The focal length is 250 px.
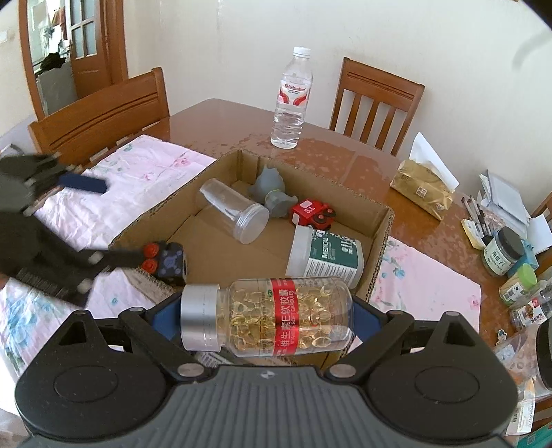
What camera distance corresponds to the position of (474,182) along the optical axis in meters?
0.984

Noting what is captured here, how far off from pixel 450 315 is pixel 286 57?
1.356 metres

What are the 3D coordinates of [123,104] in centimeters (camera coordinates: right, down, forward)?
(-36.7, -33.8, 52.0)

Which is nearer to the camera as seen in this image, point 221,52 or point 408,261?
point 408,261

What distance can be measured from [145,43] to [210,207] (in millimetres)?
1812

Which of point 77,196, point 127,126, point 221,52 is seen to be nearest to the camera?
point 77,196

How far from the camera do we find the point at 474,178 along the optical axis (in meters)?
0.971

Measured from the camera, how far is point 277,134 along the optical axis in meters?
0.509

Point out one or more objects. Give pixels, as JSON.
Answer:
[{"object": "clear capsule bottle", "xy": [267, 319]}]

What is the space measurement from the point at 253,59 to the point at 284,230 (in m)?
1.230

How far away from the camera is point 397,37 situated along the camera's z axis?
0.754m

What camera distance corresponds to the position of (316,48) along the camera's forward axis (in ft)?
3.165

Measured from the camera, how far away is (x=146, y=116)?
582 mm

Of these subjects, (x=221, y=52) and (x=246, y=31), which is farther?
(x=221, y=52)

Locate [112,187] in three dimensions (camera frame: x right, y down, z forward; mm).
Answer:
(-277, -88, 397)

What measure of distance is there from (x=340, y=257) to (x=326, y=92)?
3.729ft

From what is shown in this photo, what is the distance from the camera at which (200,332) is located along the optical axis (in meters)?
0.106

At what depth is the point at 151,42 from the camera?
1.268 metres
